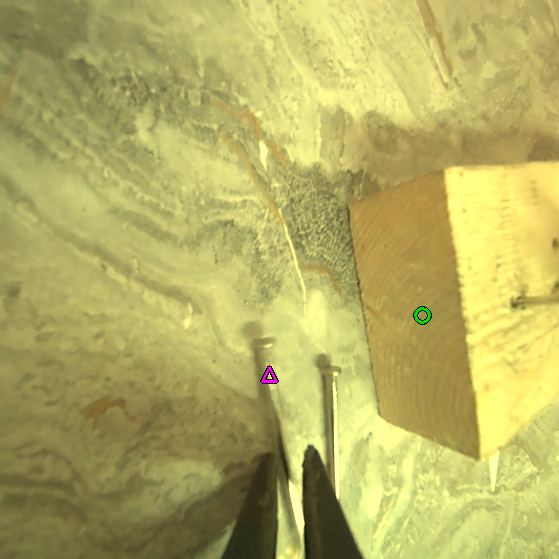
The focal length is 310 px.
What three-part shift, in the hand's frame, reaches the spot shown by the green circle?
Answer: 1.6in to the right / 1.5in up / 0.7in forward
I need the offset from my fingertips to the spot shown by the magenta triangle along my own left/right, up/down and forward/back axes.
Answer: 0.3in to the left / 0.8in up / 0.5in forward
